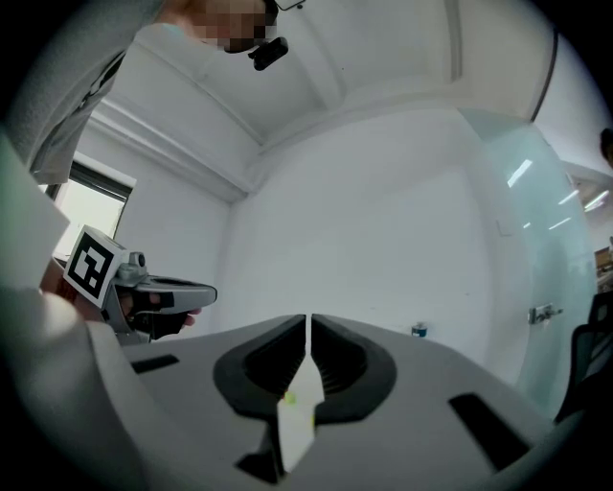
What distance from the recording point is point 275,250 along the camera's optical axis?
1090mm

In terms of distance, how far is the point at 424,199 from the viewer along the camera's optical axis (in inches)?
25.61

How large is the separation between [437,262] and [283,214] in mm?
1064

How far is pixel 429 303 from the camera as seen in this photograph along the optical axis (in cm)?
52.3

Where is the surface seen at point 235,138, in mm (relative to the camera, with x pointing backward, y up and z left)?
(-1696, 1506, 1040)

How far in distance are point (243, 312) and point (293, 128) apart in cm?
227.5

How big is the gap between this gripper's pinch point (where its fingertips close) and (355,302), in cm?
70.1

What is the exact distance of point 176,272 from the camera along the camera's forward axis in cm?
109.1

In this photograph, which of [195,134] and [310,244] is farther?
[195,134]

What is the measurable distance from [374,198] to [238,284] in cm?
128.6

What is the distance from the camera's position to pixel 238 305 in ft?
3.74

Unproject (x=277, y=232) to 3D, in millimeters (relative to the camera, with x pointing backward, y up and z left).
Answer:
(-1137, 83, 239)

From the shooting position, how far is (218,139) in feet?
4.88

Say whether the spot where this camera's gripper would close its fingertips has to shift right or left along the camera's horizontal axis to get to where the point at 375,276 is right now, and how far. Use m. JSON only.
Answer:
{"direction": "right", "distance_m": 0.359}

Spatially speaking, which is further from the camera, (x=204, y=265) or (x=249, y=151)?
(x=249, y=151)

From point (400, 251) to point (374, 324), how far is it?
15.30 inches

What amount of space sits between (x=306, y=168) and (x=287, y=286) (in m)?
0.99

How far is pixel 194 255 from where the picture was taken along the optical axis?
127.5cm

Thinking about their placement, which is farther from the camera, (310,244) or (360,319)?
(310,244)

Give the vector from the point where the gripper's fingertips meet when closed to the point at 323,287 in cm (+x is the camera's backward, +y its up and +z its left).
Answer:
(-71.3, -20.6, -10.0)

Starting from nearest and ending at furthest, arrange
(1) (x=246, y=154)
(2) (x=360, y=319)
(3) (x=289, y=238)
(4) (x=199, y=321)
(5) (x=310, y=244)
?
(2) (x=360, y=319), (5) (x=310, y=244), (3) (x=289, y=238), (4) (x=199, y=321), (1) (x=246, y=154)

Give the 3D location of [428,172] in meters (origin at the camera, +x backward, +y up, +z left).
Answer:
(-0.665, 0.424, -0.728)

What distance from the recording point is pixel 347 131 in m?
1.09

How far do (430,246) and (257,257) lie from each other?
1193mm

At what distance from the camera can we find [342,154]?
1.04m

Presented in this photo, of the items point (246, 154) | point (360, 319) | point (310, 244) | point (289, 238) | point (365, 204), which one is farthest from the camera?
point (246, 154)

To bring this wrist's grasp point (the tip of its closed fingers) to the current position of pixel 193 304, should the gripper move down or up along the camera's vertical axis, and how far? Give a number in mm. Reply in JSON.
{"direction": "down", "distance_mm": 25}
